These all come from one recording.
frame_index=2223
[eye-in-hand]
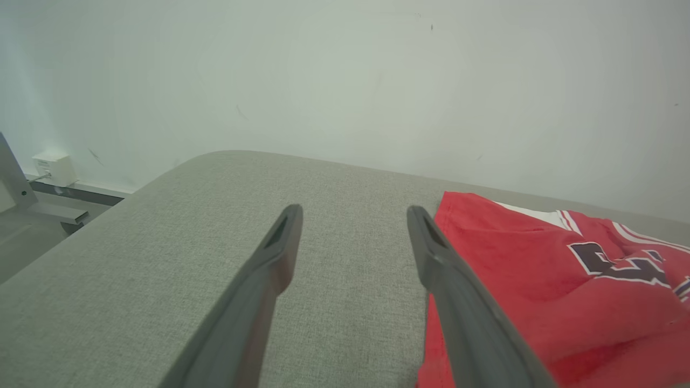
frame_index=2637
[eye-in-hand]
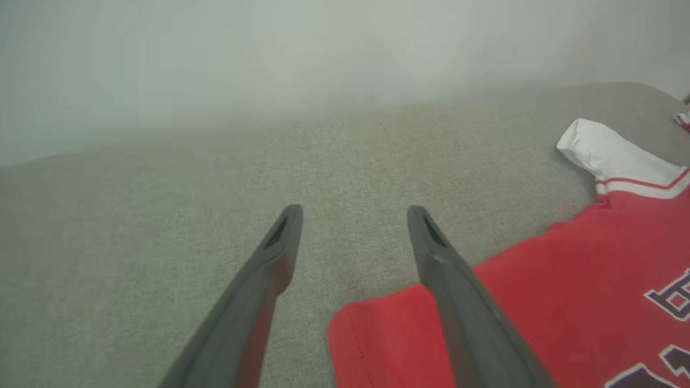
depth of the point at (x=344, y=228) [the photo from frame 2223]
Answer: Close to 30 cm.
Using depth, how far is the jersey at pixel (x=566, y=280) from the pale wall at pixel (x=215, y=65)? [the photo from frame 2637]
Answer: About 44 cm.
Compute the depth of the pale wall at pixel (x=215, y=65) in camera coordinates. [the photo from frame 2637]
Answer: The pale wall at pixel (x=215, y=65) sits about 35 cm away.
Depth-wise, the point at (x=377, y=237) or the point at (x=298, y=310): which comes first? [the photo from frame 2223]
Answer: Looks like the point at (x=298, y=310).
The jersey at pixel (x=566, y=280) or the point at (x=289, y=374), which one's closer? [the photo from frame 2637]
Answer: Pretty sure it's the point at (x=289, y=374).
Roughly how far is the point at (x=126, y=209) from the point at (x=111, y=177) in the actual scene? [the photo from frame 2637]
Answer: About 5 cm.
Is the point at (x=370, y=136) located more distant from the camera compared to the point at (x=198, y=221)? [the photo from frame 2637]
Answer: yep
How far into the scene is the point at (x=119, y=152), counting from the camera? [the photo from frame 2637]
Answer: It's 24 cm away.
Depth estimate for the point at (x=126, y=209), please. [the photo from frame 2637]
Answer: Depth: 19 cm.
